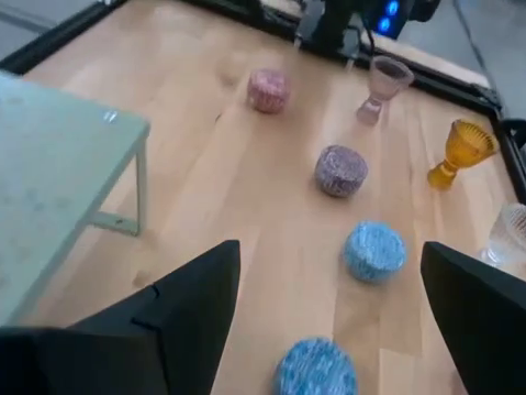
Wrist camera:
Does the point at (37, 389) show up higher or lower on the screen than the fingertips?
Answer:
Lower.
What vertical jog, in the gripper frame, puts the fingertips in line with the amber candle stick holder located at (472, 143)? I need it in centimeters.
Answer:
Down 4.2 centimetres.
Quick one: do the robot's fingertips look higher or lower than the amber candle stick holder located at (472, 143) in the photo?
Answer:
Lower.
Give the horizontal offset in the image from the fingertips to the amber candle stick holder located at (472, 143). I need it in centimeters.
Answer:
Right 21.1 centimetres.
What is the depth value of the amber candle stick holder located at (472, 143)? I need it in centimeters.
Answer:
46.3 centimetres.
